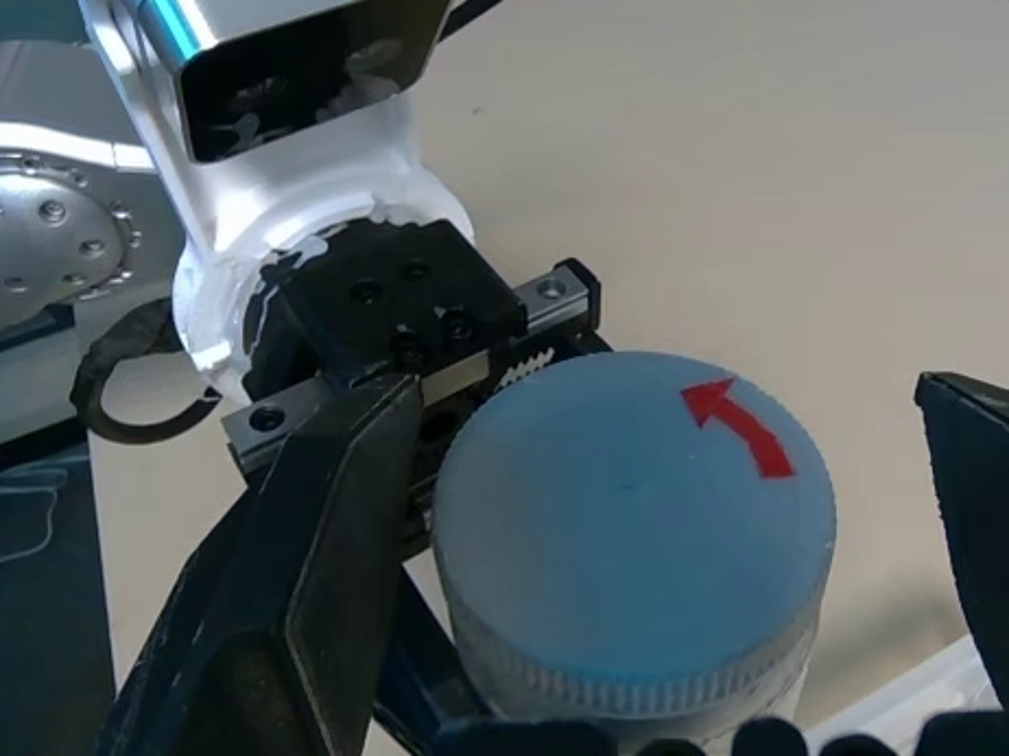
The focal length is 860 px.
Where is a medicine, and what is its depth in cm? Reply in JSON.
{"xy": [634, 508], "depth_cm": 10.5}
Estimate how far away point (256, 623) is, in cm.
7.8
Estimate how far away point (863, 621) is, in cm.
30.2
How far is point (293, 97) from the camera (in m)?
0.140
